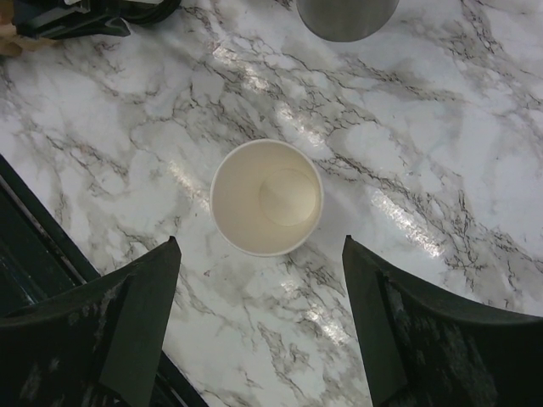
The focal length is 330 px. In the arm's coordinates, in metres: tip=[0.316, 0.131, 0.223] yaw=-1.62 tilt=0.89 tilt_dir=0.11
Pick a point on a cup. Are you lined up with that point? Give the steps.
Cup: pixel (266, 194)
Going straight down, the gripper lands at: (305, 225)
Gap right in the image ≈ -0.043 m
Gap up in the image ≈ 0.034 m
Image right, in the arm's axes = (cos(yaw), sin(yaw)) = (cos(-1.62), sin(-1.62)) = (-0.049, -0.999)
Image up, in the arm's axes = (-sin(yaw), cos(yaw)) = (0.999, -0.049)
Move = gap right · image right + gap up · image up = -0.043 · (-0.049, -0.999) + 0.034 · (0.999, -0.049) = (0.036, 0.041) m
New position = tip + move = (0.316, 0.131) + (0.036, 0.041) = (0.352, 0.172) m
Length of the move = √(0.036² + 0.041²) = 0.055 m
Lined up (within 0.02 m)? 0.055 ≥ 0.02, so no
